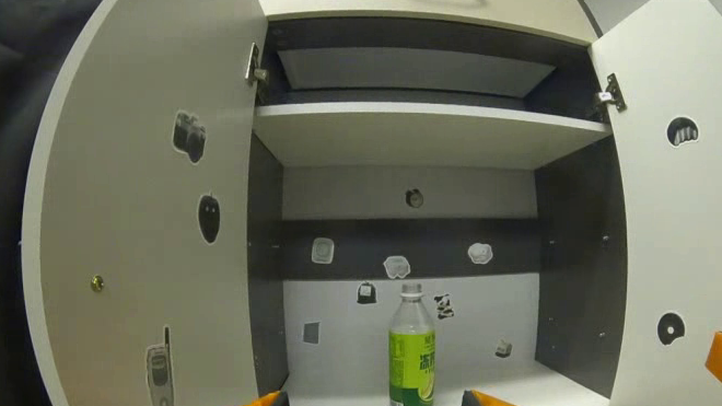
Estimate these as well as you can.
Comparing how far the point at (600, 74) and the point at (666, 256) are from the camera, the farther is the point at (600, 74).
For the point at (568, 290) versus the point at (491, 230), closer to the camera is the point at (568, 290).
Taking depth into account, the point at (568, 290) and the point at (455, 143) are 33.6 centimeters apart.
The range from the camera to the point at (332, 87) is 64.8 centimeters.
